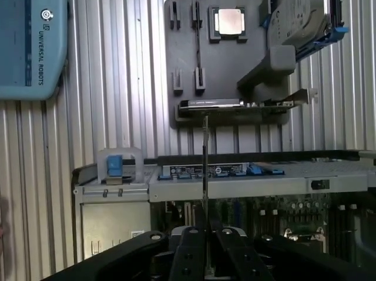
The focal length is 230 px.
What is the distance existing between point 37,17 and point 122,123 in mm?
195

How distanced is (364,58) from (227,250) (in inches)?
19.39

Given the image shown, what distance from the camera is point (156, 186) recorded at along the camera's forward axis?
0.22 m

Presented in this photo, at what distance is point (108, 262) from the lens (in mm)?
81

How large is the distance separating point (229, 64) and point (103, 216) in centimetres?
30.5

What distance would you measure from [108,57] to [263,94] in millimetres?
267

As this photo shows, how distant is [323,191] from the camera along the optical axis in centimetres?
23.5

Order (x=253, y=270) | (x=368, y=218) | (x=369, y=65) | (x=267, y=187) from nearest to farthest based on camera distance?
(x=253, y=270) < (x=267, y=187) < (x=368, y=218) < (x=369, y=65)

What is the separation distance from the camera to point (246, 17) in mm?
383

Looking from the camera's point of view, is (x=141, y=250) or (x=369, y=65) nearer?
(x=141, y=250)

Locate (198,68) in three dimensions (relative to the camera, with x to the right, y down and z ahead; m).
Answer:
(0.017, -0.120, 0.369)

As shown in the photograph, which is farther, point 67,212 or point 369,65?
point 369,65

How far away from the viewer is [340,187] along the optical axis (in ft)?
0.77

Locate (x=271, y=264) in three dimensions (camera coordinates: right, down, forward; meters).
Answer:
(0.035, 0.051, 0.096)

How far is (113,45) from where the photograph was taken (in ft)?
1.26

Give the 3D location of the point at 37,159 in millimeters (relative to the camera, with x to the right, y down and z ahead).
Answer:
(-248, 27, 378)

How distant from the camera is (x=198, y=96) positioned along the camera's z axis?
0.39 m

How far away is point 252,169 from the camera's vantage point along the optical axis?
0.26m

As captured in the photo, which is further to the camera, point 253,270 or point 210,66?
point 210,66

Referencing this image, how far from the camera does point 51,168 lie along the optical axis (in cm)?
37.9

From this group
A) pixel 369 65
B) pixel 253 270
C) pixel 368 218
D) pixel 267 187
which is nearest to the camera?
pixel 253 270

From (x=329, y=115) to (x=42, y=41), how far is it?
1.597ft

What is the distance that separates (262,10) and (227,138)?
0.715 ft
